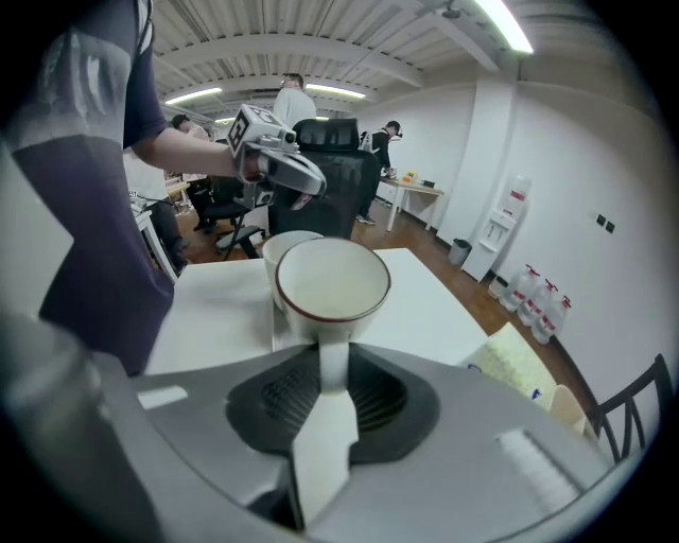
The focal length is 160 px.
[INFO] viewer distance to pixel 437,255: 1.92 meters
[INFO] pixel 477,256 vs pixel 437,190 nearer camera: pixel 477,256
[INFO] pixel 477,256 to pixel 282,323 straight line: 2.14 meters
